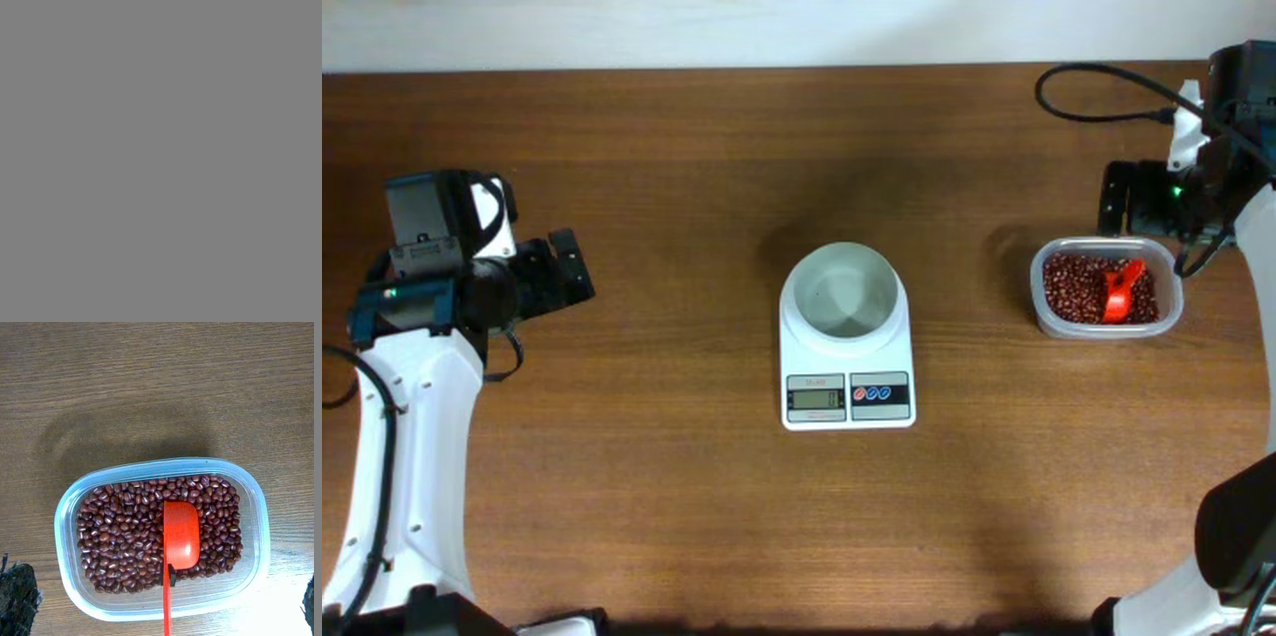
Does the beans at (117, 540) appear on the left or right relative to the tool tip?
Options: right | left
Answer: left
How much approach distance remains between the fingertips and the beans at (117, 540)?
Options: 16.6 cm | 24.6 cm | 7.6 cm | 11.2 cm
Answer: 11.2 cm
